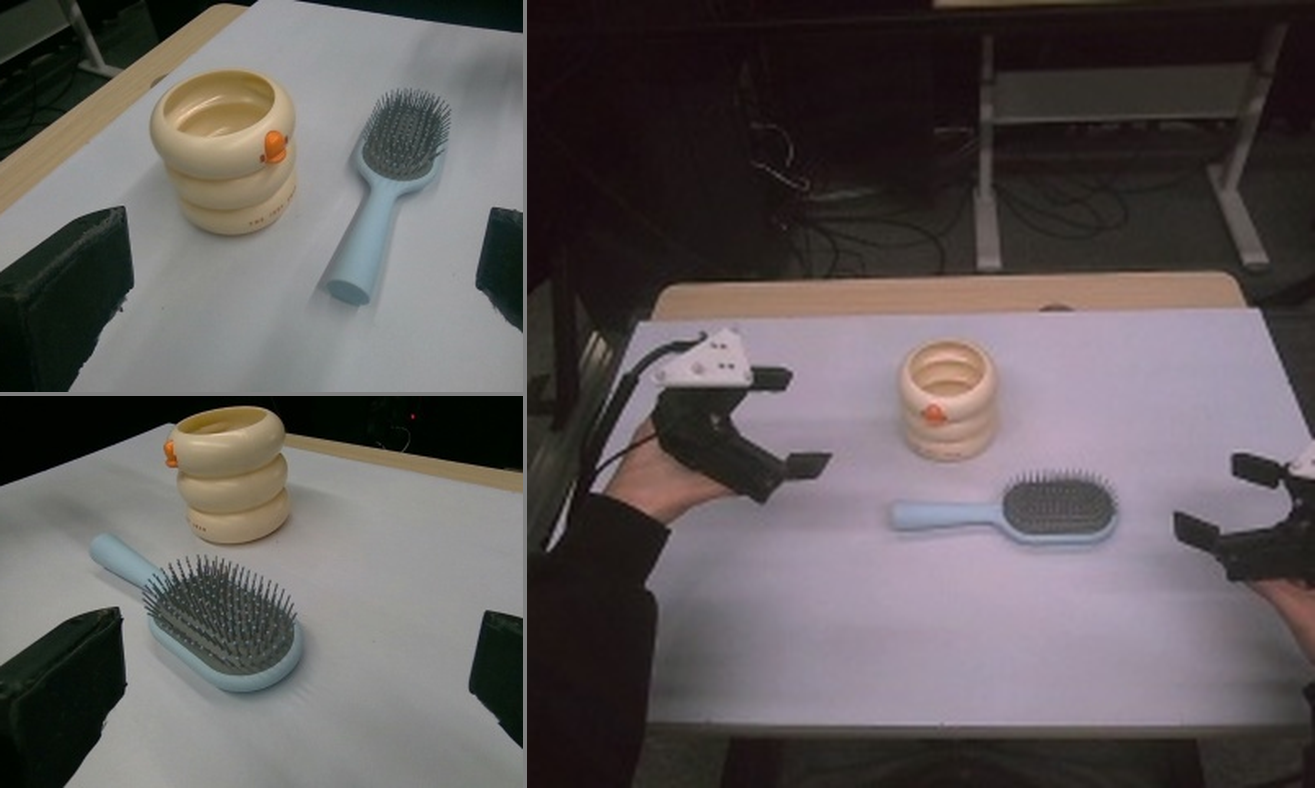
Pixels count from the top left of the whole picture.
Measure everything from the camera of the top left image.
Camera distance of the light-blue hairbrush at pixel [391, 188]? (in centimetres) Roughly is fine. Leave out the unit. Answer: 29
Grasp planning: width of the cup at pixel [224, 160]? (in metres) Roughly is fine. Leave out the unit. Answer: 0.10
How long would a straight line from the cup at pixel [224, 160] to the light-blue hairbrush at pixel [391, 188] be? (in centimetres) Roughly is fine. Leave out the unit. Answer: 14
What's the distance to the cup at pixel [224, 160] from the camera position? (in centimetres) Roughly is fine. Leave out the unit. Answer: 22
